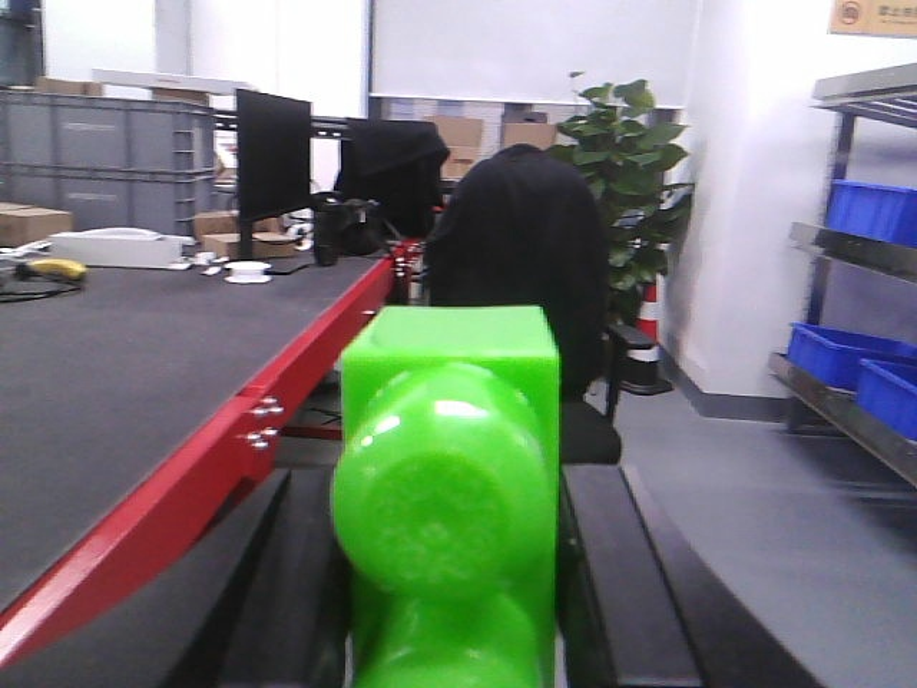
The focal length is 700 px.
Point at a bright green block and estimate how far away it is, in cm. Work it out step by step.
Position in the image: (444, 498)
Edges: (333, 497), (556, 497)
Apparent size = 556 − 333 = 223 px
Physical size ≈ 2.8 cm
Depth = focal length × physical size ÷ apparent size = 700 × 2.8 ÷ 223 = 8.8 cm
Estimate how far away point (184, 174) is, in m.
2.31
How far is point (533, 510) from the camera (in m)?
0.09
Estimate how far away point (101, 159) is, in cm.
225.2
